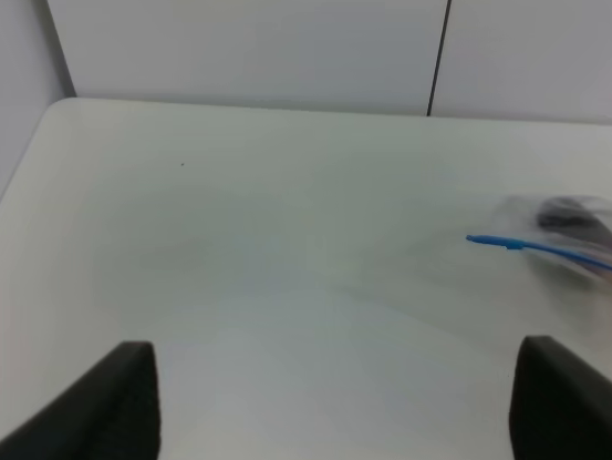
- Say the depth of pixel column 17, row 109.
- 664 millimeters or so.
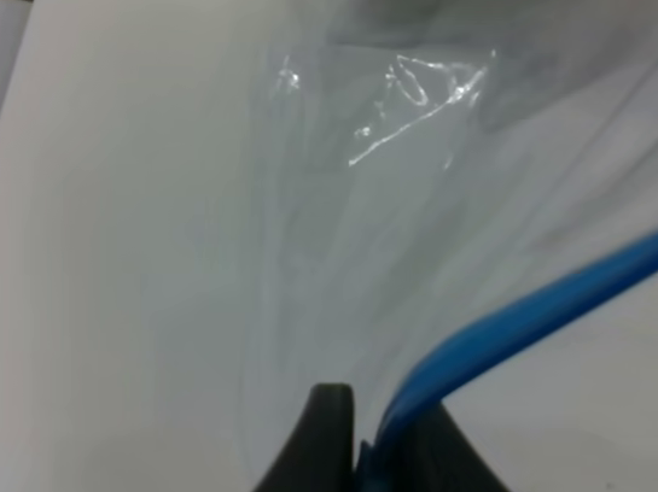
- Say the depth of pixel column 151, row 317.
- 240 millimeters or so.
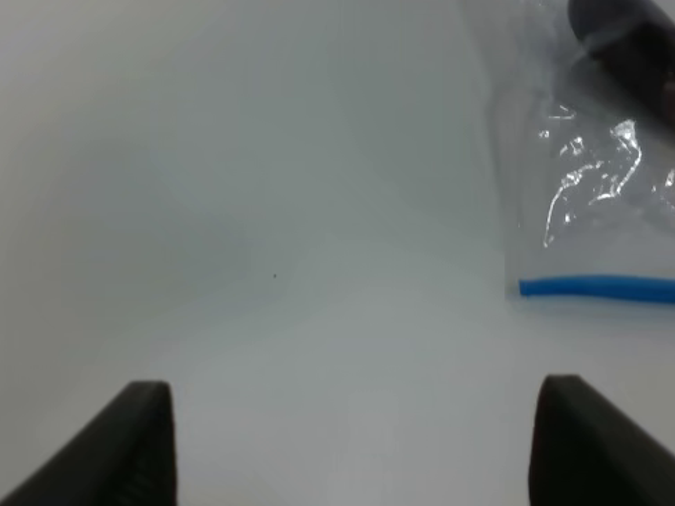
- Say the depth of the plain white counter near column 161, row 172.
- 425 millimeters or so.
